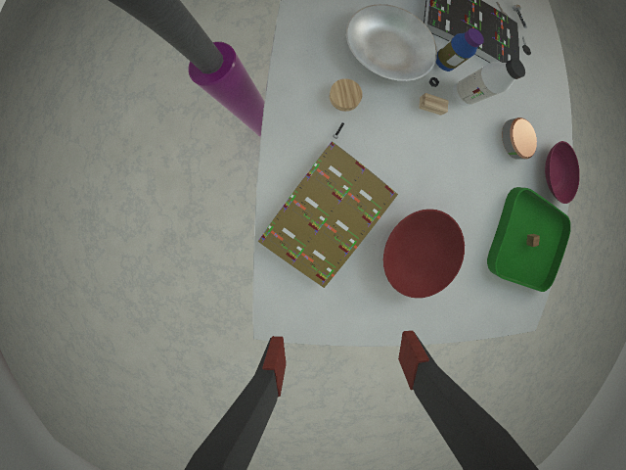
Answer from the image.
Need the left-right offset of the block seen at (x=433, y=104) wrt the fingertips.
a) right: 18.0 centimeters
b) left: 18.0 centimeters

a

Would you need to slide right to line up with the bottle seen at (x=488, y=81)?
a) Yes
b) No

a

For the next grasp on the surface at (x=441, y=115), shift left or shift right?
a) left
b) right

b

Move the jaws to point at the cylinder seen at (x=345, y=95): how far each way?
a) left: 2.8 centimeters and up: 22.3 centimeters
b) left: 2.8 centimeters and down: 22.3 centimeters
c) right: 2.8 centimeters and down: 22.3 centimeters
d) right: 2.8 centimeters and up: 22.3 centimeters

d

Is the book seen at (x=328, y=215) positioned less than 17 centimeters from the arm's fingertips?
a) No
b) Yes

a

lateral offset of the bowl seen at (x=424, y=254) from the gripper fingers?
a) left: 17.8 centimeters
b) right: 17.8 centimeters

b

